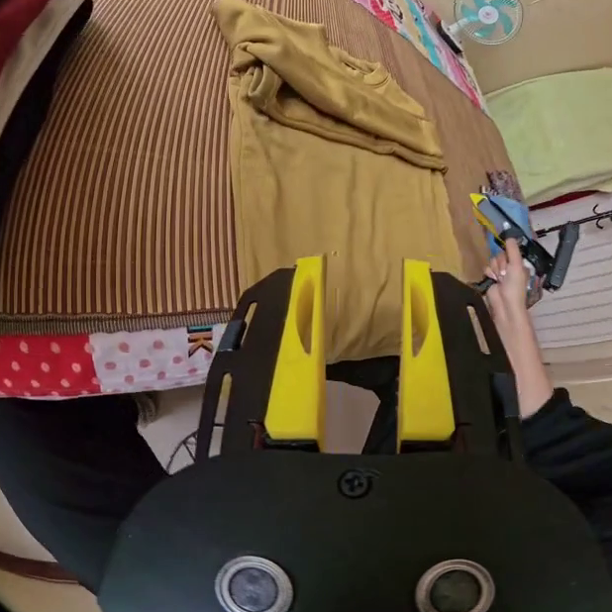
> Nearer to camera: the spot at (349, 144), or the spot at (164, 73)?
The spot at (164, 73), it seems.
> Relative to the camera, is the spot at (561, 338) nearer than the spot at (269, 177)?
no
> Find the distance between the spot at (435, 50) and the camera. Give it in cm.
Maybe 70.9 cm.
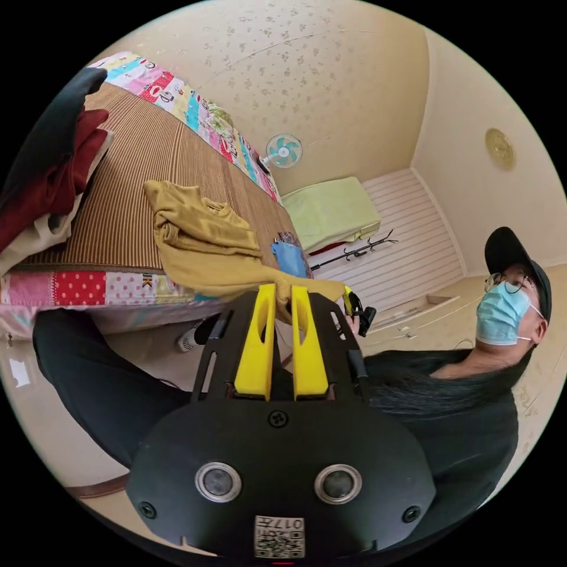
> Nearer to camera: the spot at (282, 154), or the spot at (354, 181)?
The spot at (282, 154), it seems.
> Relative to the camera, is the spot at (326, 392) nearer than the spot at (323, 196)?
yes
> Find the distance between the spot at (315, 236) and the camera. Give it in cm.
Maybe 223.4 cm.
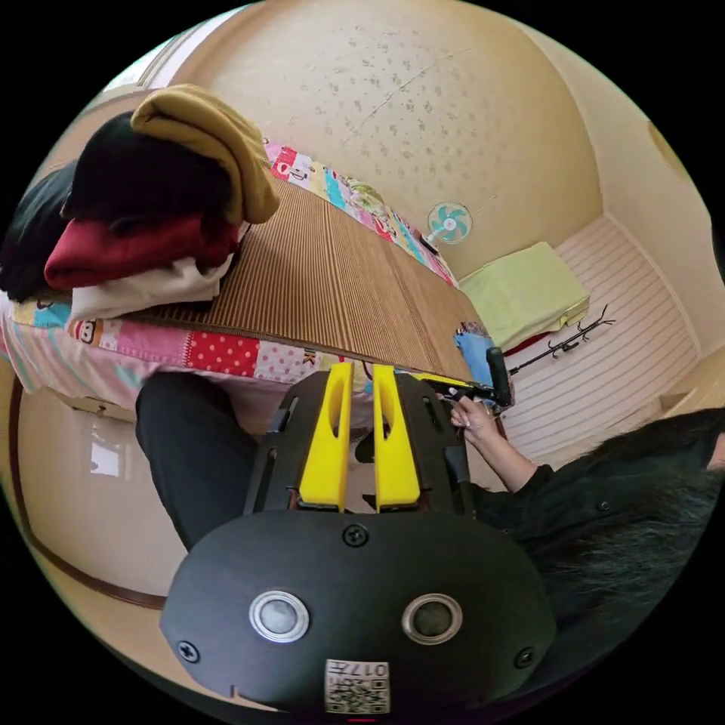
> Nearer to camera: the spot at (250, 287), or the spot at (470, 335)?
The spot at (250, 287), it seems.
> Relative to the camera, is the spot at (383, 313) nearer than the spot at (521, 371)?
yes
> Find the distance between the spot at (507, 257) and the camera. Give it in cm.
Maybe 190.3 cm.
